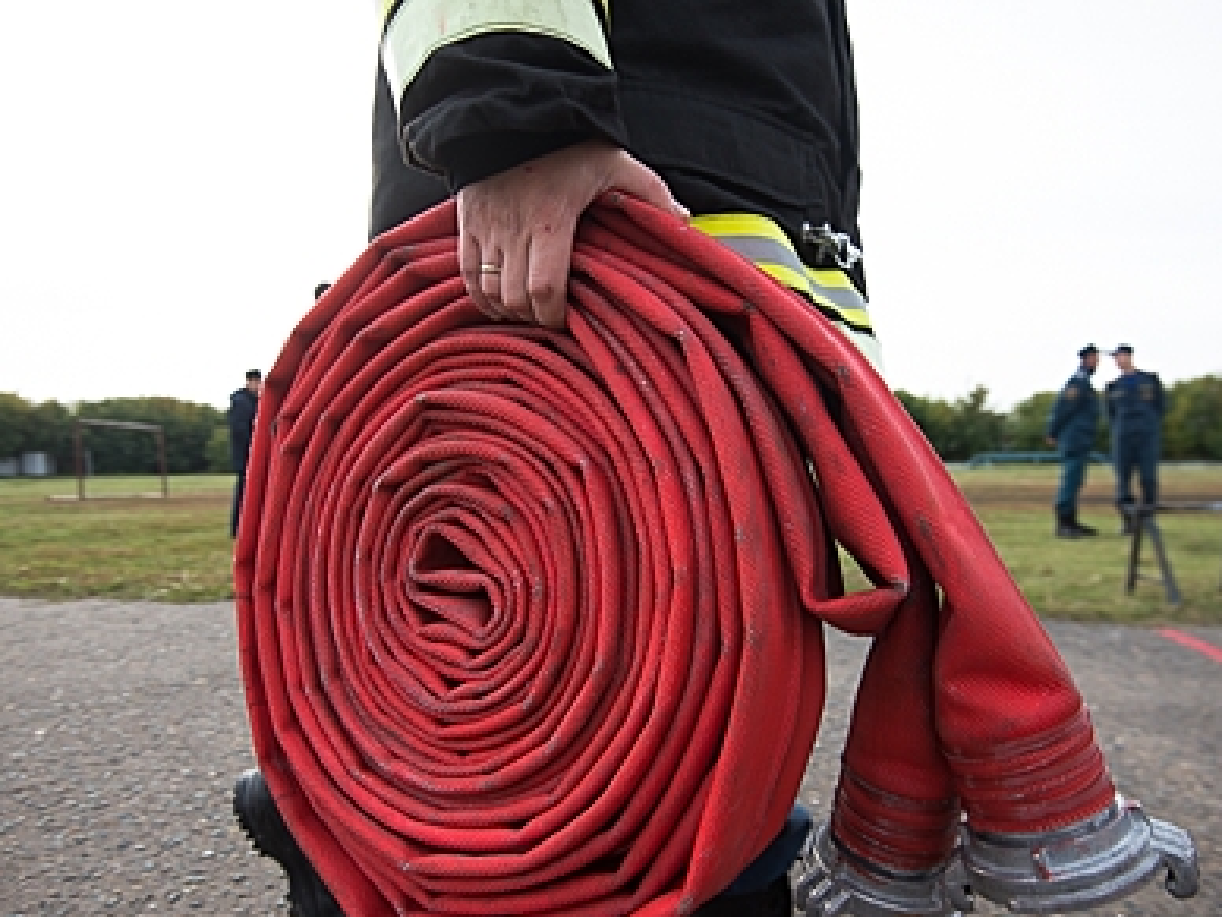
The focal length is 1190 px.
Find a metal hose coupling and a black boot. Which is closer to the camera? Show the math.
Metal hose coupling: pixel (1081, 861), depth ≈ 69.2 cm
Black boot: pixel (303, 880), depth ≈ 99.9 cm
Compare the depths: 69.2 < 99.9
Closer: metal hose coupling
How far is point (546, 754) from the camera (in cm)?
73.2
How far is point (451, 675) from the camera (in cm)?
77.8
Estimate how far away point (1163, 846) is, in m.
0.72
